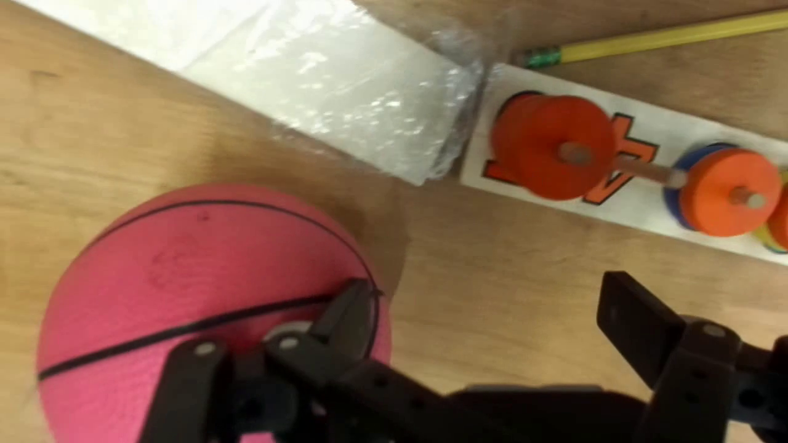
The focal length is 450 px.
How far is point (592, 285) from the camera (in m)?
0.23
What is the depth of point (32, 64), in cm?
19.3
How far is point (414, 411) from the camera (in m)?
0.08
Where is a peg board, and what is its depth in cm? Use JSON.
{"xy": [660, 133], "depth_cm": 20.0}
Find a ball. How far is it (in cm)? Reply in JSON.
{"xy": [223, 262], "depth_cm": 13.1}
